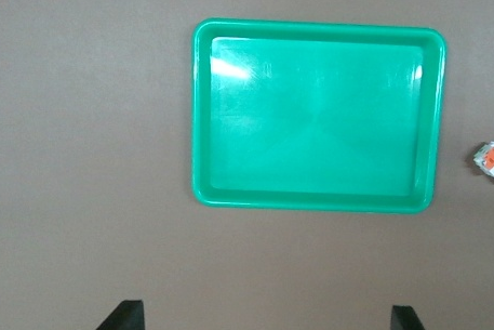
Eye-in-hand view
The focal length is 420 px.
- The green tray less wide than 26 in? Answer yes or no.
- yes
